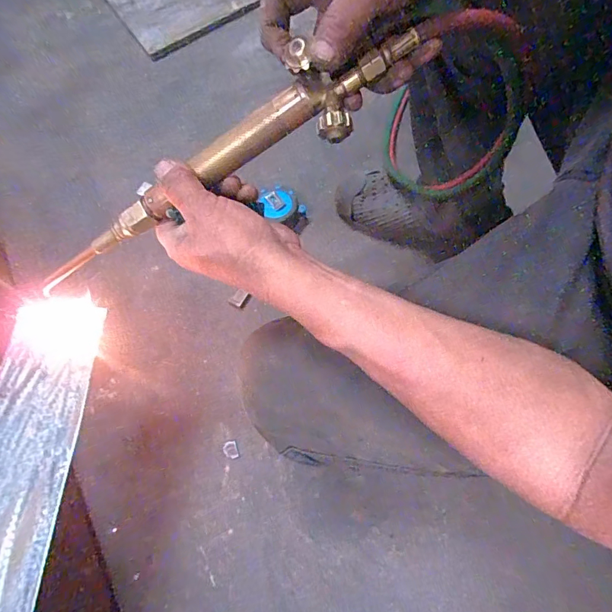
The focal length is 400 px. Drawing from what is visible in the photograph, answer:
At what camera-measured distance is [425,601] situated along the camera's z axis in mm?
519

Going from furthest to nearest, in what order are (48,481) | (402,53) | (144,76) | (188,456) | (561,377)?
1. (144,76)
2. (188,456)
3. (48,481)
4. (402,53)
5. (561,377)

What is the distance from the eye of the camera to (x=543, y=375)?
253 mm

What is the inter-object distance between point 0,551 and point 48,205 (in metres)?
0.635

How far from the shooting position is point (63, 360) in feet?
1.418

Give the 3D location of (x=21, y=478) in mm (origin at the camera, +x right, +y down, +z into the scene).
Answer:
(-275, 167, 391)

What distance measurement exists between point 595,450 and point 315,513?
0.411 meters

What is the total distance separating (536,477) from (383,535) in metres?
0.371

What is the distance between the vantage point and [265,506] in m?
0.555

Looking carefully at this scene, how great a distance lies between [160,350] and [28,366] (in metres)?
0.229

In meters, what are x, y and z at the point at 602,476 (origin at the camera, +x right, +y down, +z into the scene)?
(0.161, 0.092, 0.219)

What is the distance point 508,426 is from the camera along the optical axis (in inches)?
9.58

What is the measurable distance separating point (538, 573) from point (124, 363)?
2.132 ft

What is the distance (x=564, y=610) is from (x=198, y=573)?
1.529ft

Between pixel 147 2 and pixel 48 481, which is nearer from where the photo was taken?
pixel 48 481

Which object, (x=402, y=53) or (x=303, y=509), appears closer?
(x=402, y=53)

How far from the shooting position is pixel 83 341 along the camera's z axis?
0.435 m

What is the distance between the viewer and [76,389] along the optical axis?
0.417 metres

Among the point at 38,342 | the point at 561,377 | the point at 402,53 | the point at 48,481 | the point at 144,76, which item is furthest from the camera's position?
the point at 144,76

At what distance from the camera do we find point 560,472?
0.232 meters

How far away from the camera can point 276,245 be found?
29.3 centimetres

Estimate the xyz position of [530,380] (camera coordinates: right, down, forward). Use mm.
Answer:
(139, 46, 250)

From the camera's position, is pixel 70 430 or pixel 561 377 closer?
pixel 561 377
